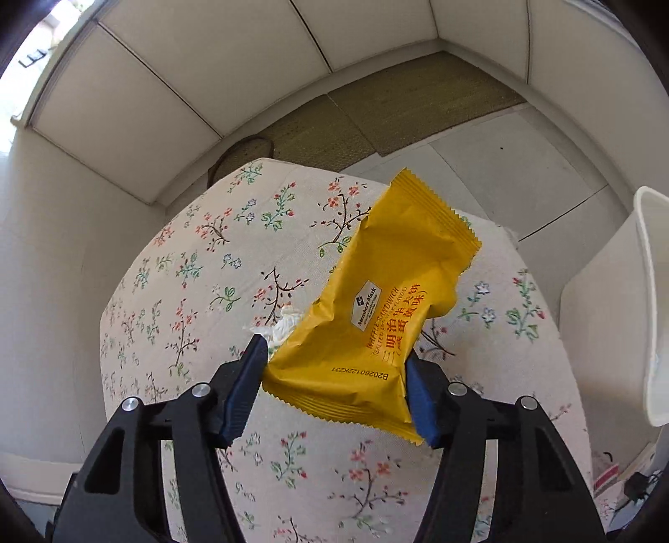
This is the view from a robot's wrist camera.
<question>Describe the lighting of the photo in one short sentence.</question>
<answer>The scene is fairly evenly lit, with a bright patch at the upper left.</answer>
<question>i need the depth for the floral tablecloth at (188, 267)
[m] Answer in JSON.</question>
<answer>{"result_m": 0.250}</answer>
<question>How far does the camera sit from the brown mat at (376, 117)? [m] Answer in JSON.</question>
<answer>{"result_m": 0.580}</answer>
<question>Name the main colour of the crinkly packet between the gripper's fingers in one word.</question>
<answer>Yellow</answer>
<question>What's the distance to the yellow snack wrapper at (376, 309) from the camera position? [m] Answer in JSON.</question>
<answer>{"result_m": 0.105}</answer>
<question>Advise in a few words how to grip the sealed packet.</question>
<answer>Gently, without crushing or puncturing it</answer>
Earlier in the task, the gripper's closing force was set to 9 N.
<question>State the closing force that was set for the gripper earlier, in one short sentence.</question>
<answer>The closing force was set to 9 N.</answer>
